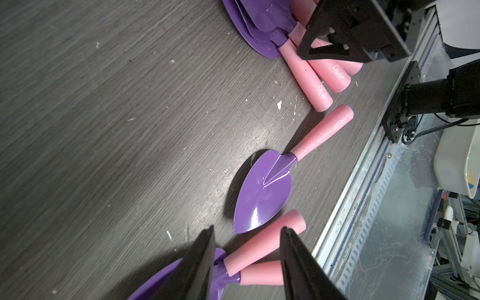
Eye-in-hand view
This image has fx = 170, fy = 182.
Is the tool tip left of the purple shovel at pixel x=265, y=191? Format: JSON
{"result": true}

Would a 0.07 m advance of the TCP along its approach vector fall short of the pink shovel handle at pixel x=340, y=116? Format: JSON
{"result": true}

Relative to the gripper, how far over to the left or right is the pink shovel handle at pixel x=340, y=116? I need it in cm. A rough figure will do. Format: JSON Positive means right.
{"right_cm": 13}

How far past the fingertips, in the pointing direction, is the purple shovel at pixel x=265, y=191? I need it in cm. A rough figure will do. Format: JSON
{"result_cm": 10}

